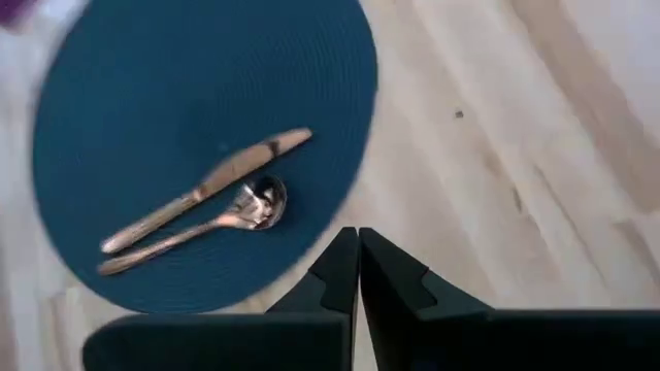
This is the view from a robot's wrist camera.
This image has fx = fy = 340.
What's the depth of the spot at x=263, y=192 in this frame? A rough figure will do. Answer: 0.26 m
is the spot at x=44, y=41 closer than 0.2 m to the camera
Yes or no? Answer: No
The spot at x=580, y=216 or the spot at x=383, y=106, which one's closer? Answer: The spot at x=580, y=216
